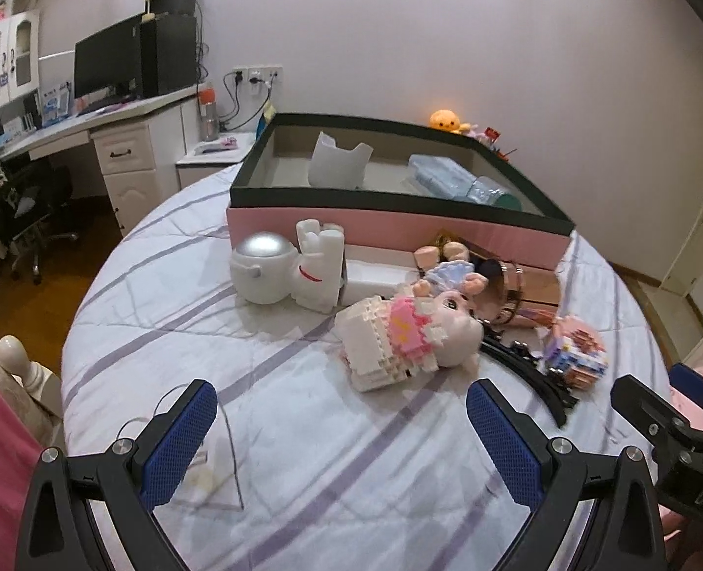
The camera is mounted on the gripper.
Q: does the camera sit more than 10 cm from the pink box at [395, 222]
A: yes
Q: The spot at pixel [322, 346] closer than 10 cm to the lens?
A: no
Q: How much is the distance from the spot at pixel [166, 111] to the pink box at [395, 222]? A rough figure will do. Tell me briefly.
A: Close to 117 cm.
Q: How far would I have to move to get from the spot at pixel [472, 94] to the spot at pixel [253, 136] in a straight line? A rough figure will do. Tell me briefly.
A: 106 cm
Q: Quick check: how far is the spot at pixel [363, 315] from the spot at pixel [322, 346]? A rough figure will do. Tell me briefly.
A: Estimated: 4 cm.
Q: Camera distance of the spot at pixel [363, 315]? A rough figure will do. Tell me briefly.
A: Depth: 14 cm.
